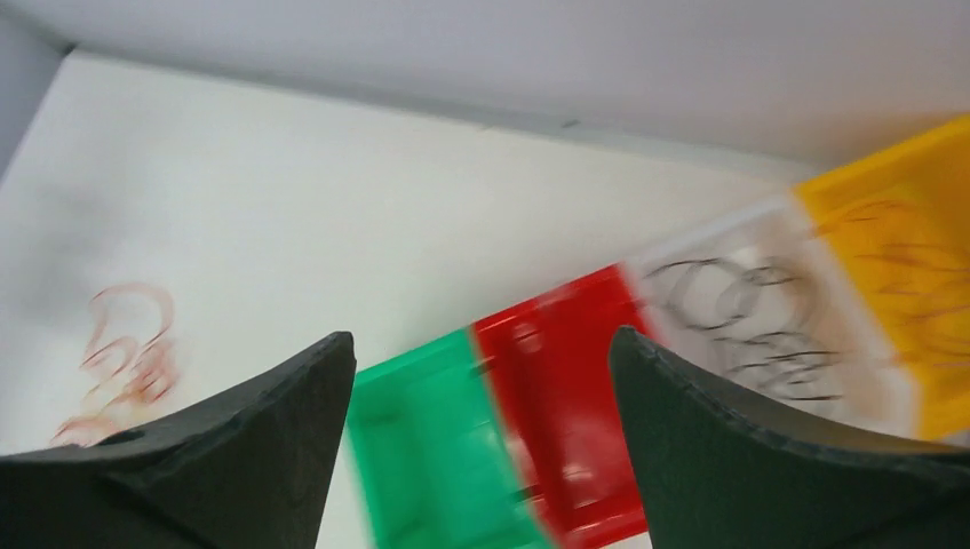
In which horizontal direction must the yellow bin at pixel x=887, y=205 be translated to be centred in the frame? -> left
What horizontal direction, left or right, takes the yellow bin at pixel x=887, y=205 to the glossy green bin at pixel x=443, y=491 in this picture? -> left
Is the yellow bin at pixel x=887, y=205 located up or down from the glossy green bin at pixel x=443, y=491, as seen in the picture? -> up
